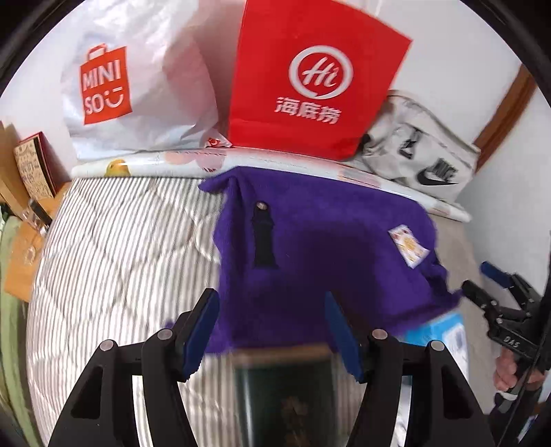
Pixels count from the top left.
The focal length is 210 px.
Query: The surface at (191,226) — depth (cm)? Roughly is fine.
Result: Depth: 24 cm.
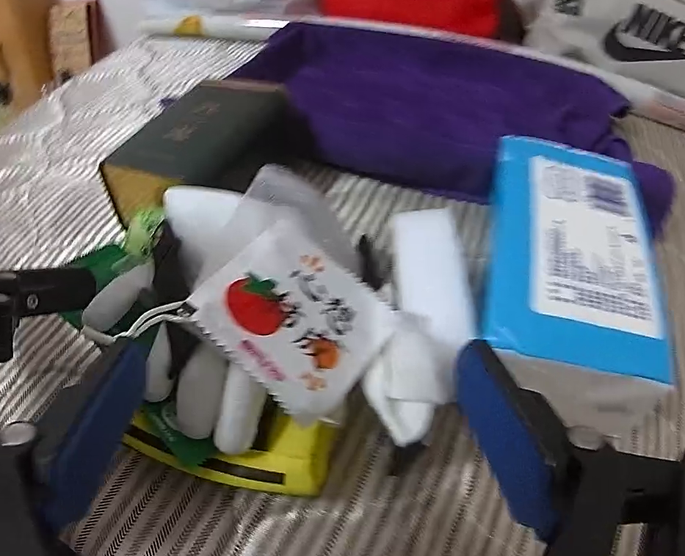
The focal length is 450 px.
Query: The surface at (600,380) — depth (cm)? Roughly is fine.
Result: Depth: 16 cm.
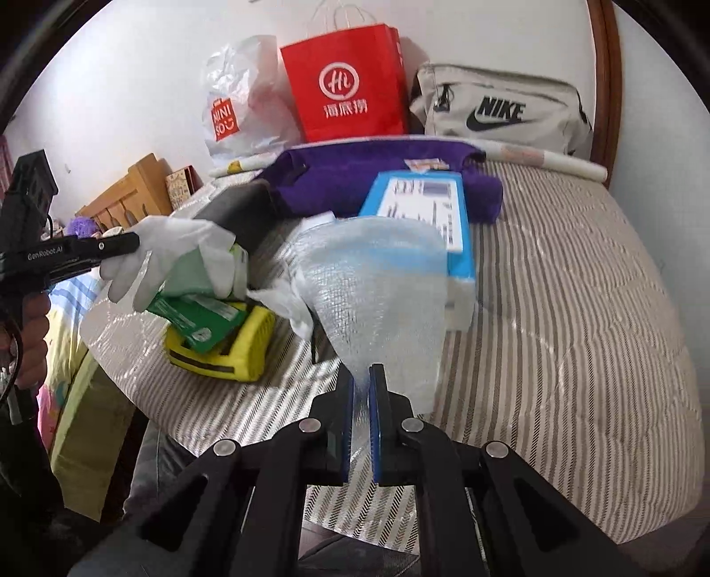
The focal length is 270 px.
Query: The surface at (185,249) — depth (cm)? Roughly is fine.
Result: Depth: 20 cm.
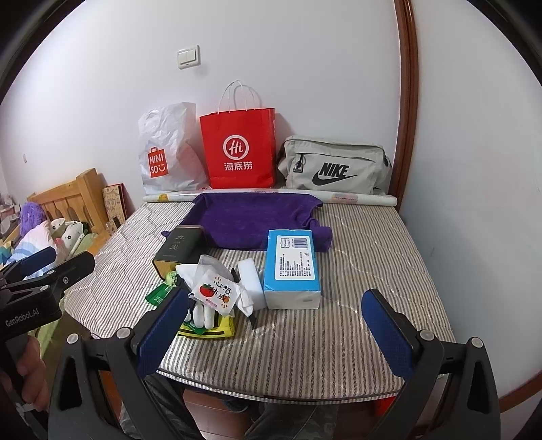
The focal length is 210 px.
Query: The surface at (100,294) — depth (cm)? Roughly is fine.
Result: Depth: 35 cm.
